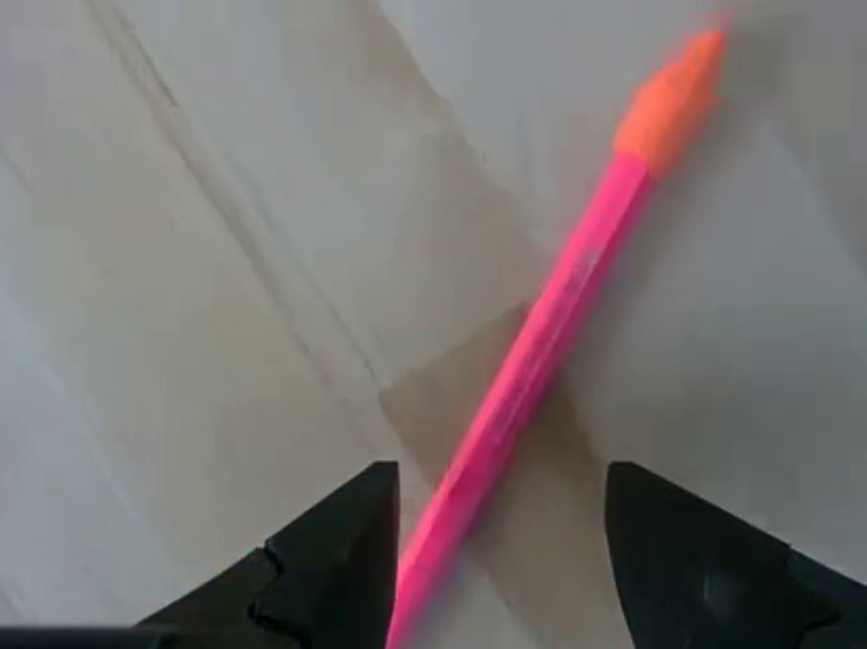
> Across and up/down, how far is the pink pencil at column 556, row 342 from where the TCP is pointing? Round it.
Slide 0.01 metres right and 0.02 metres up.
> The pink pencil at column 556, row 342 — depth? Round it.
Roughly 0.12 metres from the viewpoint.
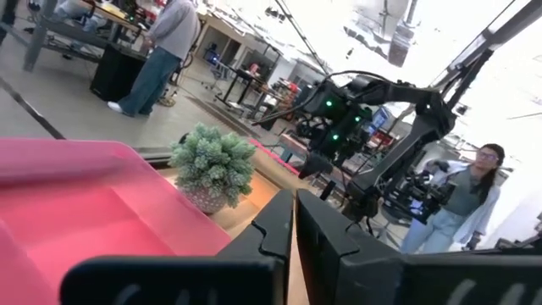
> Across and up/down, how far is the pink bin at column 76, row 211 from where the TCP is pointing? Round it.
Slide 0.25 metres left and 0.12 metres down.
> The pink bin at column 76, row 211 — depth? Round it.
Roughly 0.33 metres from the viewpoint.
